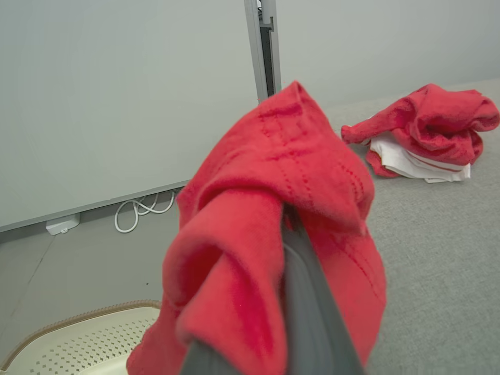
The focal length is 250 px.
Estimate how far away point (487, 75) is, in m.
0.887
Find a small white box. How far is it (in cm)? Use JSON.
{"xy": [58, 225], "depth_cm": 81.1}
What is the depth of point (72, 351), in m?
0.446
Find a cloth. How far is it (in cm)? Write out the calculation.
Pixel: (433, 120)
Opposite edges: (414, 154), (429, 84)
Span in pixels = √((429 - 414)² + (154 - 84)²) = 72 px
True span ≈ 7.7 cm
Distance = focal length × true span / span in pixels = 250 × 7.7 / 72 = 26.7 cm
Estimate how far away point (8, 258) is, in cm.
75.1
